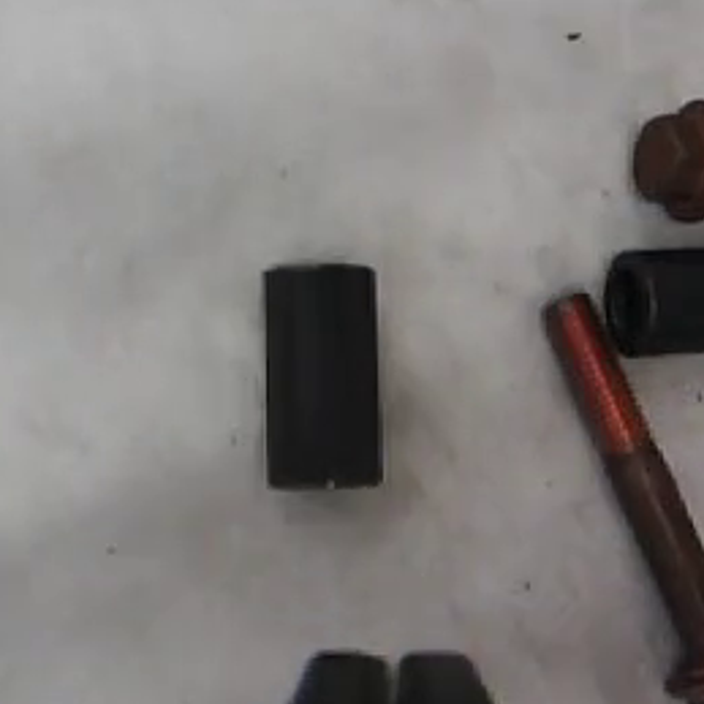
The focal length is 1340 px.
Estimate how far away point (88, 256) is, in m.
0.209
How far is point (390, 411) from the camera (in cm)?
22.0
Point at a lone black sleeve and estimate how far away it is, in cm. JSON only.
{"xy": [319, 376], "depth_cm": 20.2}
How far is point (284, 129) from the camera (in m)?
0.220
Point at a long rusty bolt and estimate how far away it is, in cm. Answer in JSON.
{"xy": [664, 506], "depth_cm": 22.1}
